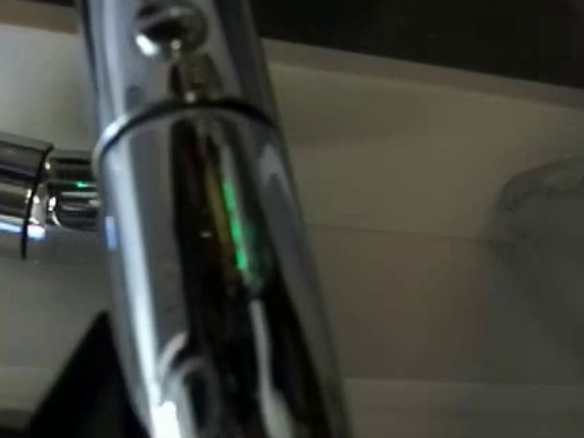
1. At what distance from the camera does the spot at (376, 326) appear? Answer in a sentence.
The image puts the spot at (376, 326) at a depth of 51.8 cm.
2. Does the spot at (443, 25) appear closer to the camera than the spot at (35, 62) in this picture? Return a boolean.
false
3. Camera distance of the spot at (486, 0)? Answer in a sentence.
The spot at (486, 0) lies at roughly 60.3 cm from the camera.
